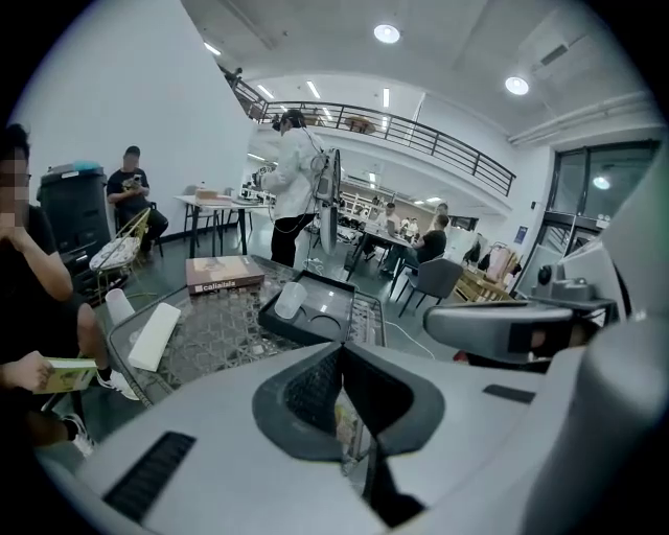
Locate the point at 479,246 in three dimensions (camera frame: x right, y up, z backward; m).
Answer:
(4.205, 0.622, -3.688)

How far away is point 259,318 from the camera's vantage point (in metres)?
0.352

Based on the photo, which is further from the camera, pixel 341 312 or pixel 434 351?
pixel 434 351

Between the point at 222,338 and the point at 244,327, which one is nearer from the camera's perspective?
the point at 222,338

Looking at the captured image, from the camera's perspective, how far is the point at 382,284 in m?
2.377

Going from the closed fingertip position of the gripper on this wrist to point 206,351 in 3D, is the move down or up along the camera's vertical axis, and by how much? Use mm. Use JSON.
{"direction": "down", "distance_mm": 124}

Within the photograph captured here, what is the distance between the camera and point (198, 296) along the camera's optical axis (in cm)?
36.6

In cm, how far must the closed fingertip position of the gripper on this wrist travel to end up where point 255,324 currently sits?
34.7

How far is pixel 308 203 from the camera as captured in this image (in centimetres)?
116.7

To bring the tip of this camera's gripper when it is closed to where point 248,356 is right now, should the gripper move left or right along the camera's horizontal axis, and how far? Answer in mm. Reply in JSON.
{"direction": "left", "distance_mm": 194}

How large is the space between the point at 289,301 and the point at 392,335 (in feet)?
4.366

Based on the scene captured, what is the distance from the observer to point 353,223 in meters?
4.229

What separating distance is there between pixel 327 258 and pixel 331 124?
398.1 cm

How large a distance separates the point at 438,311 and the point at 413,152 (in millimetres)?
4496

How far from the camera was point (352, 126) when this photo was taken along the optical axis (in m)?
3.471

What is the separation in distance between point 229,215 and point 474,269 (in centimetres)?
508.9

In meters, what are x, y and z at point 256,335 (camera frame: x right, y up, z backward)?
(-0.190, -0.165, -0.336)

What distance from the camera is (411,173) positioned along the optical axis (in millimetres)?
3662

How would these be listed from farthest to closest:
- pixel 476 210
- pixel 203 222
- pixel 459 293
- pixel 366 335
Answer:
pixel 476 210, pixel 459 293, pixel 203 222, pixel 366 335

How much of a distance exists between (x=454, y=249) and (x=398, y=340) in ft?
15.909

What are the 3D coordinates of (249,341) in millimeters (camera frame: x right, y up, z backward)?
(-200, -171, -317)

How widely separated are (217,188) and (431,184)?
506.6 centimetres

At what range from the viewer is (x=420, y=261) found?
2143 millimetres

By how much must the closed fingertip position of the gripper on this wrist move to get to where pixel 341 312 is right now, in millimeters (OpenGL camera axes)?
(8, -90, -372)

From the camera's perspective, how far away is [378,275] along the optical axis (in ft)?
8.770

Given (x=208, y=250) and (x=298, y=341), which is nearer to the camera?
(x=298, y=341)

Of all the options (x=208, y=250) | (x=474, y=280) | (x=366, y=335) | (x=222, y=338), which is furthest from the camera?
(x=474, y=280)
